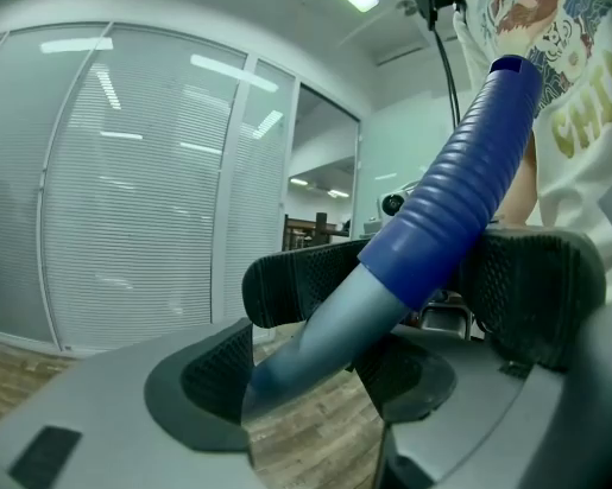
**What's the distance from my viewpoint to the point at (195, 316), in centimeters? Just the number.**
119.8

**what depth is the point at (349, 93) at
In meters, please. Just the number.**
1.732

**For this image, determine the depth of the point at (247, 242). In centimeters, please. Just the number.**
136.0

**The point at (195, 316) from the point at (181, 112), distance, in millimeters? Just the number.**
1504

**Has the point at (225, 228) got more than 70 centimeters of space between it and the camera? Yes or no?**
Yes.

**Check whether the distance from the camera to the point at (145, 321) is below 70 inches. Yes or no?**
Yes.

